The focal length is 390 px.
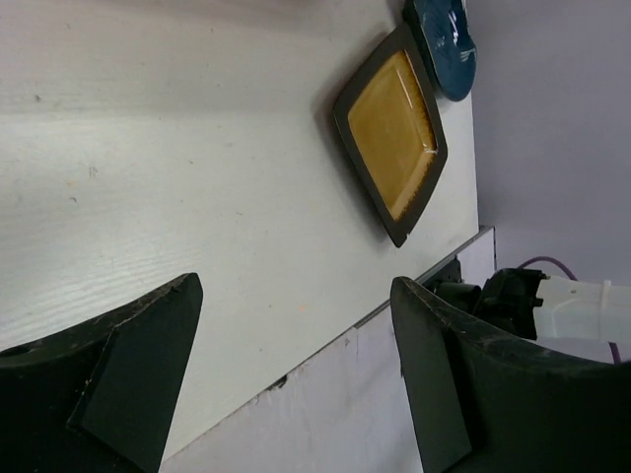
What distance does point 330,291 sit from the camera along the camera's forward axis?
39.9cm

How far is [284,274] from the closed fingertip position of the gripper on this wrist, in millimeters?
198

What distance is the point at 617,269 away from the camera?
2.174 ft

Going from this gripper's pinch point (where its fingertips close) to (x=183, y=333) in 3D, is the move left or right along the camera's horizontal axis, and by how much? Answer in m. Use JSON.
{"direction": "left", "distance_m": 0.037}

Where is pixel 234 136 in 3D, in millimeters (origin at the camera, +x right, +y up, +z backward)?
(-57, 80, -298)

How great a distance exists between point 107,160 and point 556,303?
47.9 centimetres

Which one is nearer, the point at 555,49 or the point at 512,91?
the point at 555,49

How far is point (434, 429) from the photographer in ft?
0.318

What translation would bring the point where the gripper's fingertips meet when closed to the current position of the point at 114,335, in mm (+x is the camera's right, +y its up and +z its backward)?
(-38, -5, 63)

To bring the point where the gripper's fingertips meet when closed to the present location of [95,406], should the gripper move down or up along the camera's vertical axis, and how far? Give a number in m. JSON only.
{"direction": "down", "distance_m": 0.017}

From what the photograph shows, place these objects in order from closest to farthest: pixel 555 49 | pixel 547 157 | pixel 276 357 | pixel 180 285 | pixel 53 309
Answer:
pixel 180 285 < pixel 53 309 < pixel 276 357 < pixel 555 49 < pixel 547 157

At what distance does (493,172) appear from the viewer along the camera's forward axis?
0.741 meters

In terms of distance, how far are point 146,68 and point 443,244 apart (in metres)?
0.498

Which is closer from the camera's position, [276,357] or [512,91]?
[276,357]

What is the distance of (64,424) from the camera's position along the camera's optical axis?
2.70 inches

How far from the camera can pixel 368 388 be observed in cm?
46.2

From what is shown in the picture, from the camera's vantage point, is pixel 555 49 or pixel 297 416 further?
pixel 555 49

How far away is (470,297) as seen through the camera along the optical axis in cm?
53.1

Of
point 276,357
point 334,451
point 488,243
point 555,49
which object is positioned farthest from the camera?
point 488,243

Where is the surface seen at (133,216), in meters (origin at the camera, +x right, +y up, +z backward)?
(-0.110, 0.015, -0.243)

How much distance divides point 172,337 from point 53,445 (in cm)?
5.1

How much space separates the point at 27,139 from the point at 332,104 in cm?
26.6

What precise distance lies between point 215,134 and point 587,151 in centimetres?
64.5

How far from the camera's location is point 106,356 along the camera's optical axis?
0.270 feet

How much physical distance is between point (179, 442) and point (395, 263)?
1.063ft

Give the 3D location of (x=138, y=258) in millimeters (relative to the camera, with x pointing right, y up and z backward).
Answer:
(-108, -12, -247)

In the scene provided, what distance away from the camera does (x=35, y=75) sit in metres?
0.200
